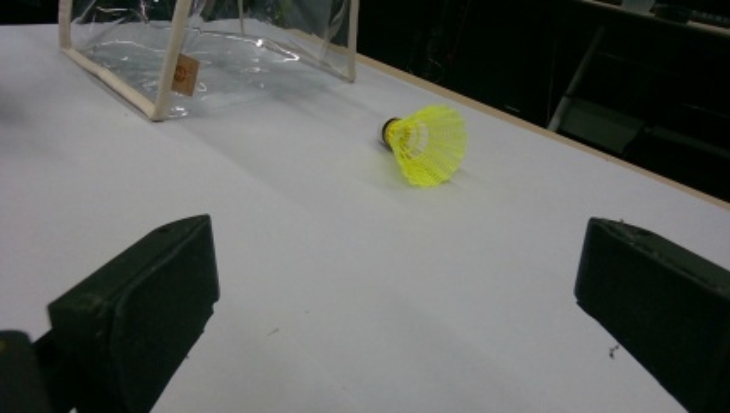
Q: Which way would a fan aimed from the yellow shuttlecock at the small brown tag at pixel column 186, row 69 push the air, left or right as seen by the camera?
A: Left.
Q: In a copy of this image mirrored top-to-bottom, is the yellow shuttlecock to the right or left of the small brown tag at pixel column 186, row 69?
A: Right.
